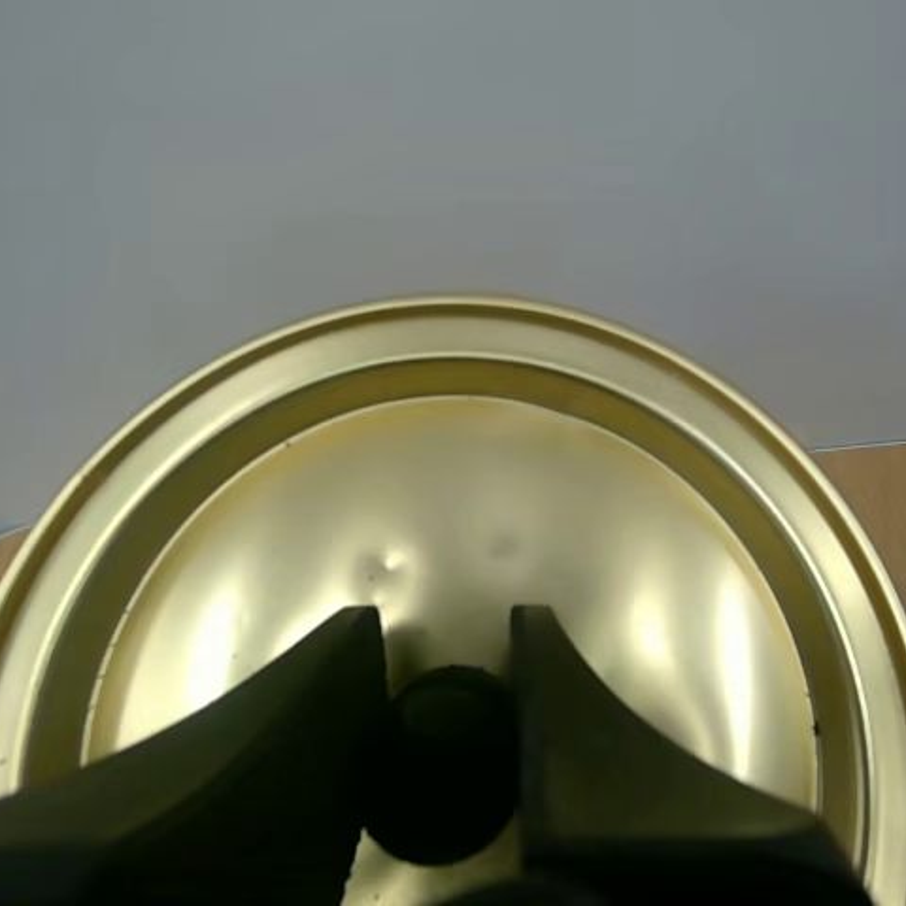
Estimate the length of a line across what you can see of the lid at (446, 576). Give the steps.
Real span ≈ 15.9 cm
Edges: (31, 537), (903, 620)
Apparent span = √((903 − 31)² + (620 − 537)²) = 876 px
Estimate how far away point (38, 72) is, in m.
0.166
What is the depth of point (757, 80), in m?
0.181
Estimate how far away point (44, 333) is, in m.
0.245
